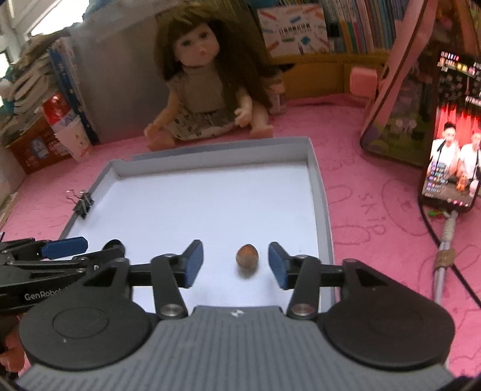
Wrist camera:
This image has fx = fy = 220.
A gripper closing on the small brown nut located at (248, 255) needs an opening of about 1.9 cm.
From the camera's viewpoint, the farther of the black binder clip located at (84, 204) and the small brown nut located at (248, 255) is the black binder clip.
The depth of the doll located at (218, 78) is 31.3 cm.
